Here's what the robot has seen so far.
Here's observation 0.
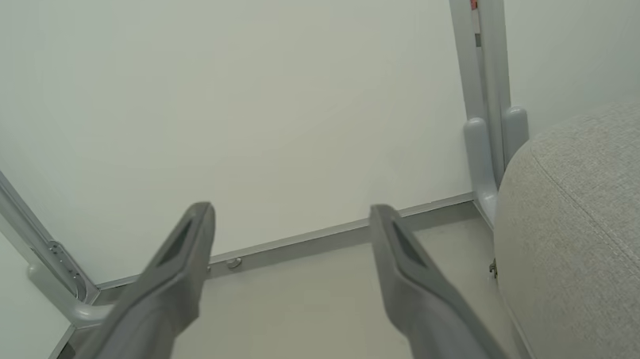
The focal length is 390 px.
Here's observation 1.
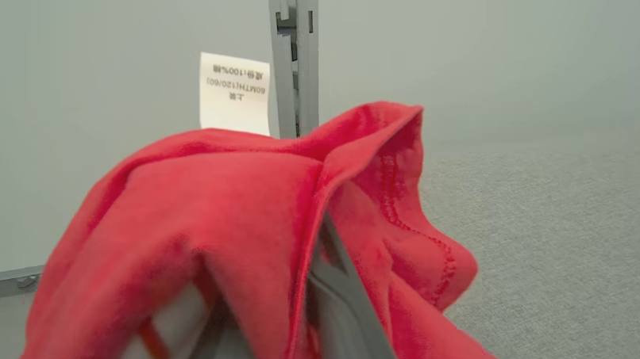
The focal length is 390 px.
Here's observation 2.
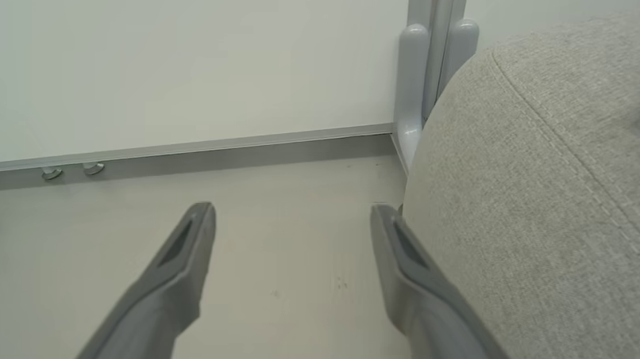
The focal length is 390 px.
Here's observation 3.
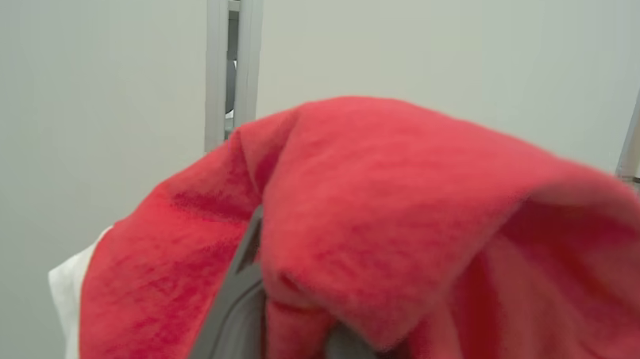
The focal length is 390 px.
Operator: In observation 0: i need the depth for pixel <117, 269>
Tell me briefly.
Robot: Maybe 33.9 inches.
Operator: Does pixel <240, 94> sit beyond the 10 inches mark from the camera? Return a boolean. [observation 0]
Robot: True
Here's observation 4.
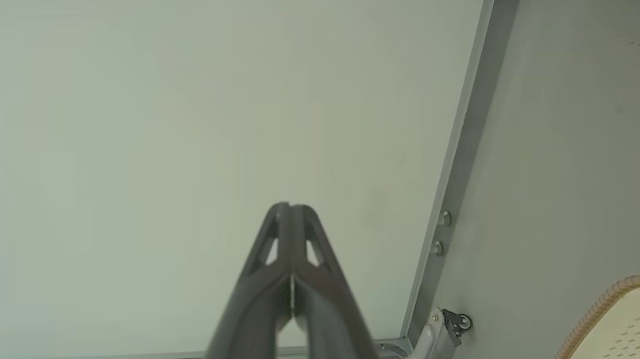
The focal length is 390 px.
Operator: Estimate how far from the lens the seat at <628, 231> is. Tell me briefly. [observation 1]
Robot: Looks like 12.5 inches.
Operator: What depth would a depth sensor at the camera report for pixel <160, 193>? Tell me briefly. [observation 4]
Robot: Roughly 29.1 inches.
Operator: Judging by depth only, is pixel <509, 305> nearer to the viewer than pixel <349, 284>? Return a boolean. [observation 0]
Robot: True
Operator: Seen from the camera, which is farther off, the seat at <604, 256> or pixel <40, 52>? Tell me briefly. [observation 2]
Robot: Pixel <40, 52> is further.
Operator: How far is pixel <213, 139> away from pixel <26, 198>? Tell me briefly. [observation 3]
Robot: Roughly 11.3 inches in a straight line.
